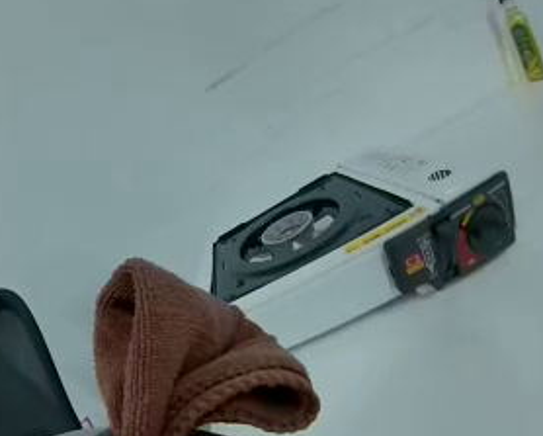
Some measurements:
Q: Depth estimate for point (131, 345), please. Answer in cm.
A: 8
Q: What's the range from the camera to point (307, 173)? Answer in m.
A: 0.67
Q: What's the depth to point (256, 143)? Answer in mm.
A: 642
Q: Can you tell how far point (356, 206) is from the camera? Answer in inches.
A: 14
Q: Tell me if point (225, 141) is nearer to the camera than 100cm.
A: yes
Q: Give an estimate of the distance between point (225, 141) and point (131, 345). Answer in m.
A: 0.59
